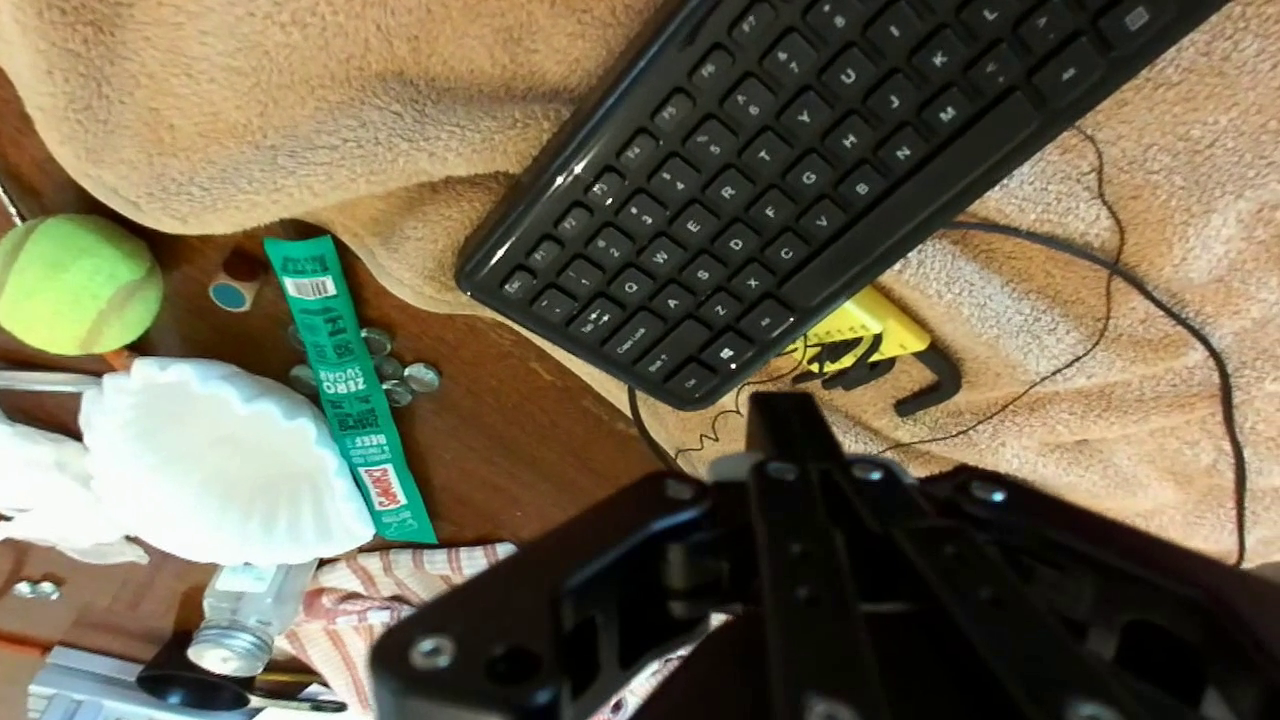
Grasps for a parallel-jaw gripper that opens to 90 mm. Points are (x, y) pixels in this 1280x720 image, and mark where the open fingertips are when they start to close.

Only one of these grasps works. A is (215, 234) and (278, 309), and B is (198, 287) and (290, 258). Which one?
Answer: A

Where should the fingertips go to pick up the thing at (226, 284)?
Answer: [[206, 265], [283, 290]]

